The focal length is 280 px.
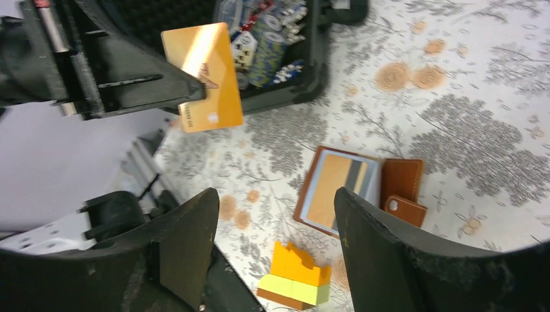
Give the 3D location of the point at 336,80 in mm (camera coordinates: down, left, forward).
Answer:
(-110, -82, 391)

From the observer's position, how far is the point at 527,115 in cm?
25.9

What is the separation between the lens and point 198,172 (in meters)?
0.510

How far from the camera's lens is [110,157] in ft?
2.182

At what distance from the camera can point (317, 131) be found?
0.387 m

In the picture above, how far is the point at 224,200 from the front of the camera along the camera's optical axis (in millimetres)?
455

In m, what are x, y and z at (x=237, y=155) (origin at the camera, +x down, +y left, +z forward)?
(-0.007, 0.066, 0.464)

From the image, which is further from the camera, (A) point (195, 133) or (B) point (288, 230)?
(A) point (195, 133)

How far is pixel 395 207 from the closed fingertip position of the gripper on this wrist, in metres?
0.154

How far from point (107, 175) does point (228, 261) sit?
1.471ft

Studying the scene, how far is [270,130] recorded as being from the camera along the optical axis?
0.436 m

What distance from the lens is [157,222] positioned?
0.097 meters

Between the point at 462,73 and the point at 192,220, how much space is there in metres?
0.323

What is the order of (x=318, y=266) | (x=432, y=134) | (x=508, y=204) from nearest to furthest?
(x=508, y=204)
(x=432, y=134)
(x=318, y=266)

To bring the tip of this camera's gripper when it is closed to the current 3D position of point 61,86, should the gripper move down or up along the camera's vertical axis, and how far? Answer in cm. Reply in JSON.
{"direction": "up", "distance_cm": 7.1}

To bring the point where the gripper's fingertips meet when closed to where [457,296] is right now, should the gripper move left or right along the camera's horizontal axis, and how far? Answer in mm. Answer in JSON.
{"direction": "right", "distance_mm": 35}

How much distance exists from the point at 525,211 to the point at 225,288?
1.196 ft

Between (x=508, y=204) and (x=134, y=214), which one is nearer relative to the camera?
(x=508, y=204)

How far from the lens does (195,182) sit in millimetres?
509

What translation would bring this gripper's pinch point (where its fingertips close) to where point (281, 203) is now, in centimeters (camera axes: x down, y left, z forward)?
(4.3, -0.7, 24.0)

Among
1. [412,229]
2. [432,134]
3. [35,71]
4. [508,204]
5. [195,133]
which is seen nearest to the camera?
[412,229]

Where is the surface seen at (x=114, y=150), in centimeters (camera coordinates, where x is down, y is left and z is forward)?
(-2.1, 38.8, 66.3)

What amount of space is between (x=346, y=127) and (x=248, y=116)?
0.178m

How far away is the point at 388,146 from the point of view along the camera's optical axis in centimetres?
32.5

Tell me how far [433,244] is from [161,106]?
0.736 ft

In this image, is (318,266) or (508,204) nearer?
(508,204)

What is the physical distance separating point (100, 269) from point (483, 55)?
370mm
